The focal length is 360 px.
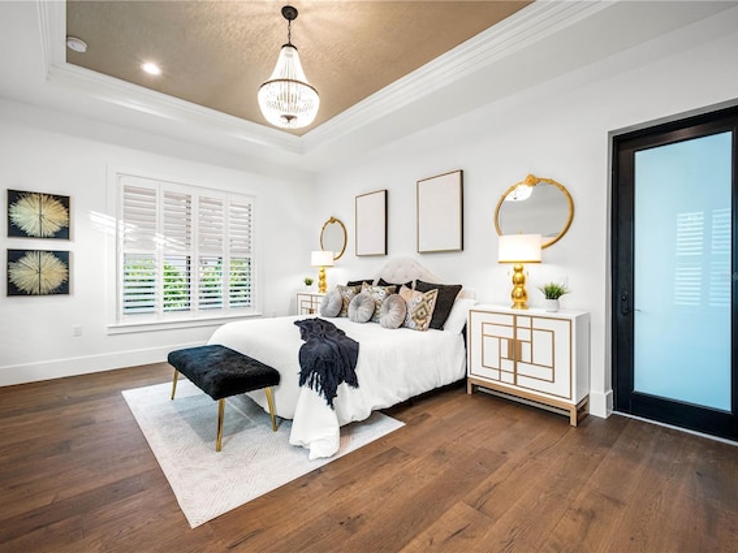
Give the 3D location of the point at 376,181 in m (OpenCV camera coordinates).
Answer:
(0.09, -1.34, 5.06)

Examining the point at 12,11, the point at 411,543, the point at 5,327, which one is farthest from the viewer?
the point at 5,327

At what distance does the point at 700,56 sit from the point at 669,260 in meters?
1.44

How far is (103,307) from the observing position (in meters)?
3.96

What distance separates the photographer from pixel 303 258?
595cm

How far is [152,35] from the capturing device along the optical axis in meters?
2.77

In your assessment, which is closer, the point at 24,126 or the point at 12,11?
the point at 12,11

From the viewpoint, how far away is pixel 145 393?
3253 millimetres

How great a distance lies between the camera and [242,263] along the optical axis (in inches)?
204

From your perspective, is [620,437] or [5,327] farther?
[5,327]

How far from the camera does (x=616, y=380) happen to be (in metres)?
3.13

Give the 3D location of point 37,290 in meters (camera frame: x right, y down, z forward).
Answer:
(-3.45, 0.15, 3.53)

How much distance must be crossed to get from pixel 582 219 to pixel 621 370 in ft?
4.27

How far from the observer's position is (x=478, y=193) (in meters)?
3.94

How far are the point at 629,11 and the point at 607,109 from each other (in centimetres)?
83

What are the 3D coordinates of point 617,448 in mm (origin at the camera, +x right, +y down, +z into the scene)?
(1645, 1142, 2481)

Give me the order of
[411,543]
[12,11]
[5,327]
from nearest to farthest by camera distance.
[411,543]
[12,11]
[5,327]

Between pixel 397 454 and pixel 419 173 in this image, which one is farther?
pixel 419 173

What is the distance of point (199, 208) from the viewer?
4707mm

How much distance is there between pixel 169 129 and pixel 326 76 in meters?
2.12

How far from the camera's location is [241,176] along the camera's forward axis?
5.11 m

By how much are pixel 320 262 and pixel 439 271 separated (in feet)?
6.20

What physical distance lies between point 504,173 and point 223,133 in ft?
10.9
